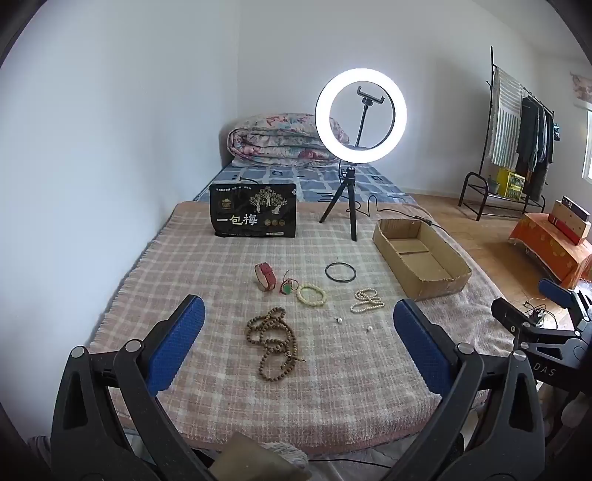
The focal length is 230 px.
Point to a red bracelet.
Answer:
(265,276)

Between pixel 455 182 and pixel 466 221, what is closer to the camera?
pixel 466 221

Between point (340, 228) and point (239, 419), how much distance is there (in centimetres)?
57.3

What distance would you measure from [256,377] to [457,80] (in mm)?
2550

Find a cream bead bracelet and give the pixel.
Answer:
(312, 294)

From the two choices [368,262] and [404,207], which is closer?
[368,262]

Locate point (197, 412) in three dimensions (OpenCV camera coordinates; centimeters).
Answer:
(-13.9, 25.2, 22.3)

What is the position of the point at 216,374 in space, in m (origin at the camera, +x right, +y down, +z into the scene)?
(-0.123, 0.216, 0.286)

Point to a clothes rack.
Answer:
[518, 141]

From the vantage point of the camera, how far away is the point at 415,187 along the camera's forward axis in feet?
6.566

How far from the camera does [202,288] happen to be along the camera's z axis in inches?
17.33

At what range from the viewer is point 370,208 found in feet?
2.731

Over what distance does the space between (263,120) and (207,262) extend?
40.47 inches

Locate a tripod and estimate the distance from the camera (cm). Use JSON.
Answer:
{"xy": [351, 181], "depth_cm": 62.1}

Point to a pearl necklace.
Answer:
[367,300]

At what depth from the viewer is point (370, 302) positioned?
1.395 ft

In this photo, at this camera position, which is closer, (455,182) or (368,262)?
(368,262)

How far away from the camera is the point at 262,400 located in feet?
0.841

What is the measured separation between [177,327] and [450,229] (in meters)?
1.814

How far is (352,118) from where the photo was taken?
1689mm

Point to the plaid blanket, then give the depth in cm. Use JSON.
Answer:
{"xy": [222, 266], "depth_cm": 50.7}

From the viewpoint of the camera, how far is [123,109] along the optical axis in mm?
369

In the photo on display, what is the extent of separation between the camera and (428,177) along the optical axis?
1.941m
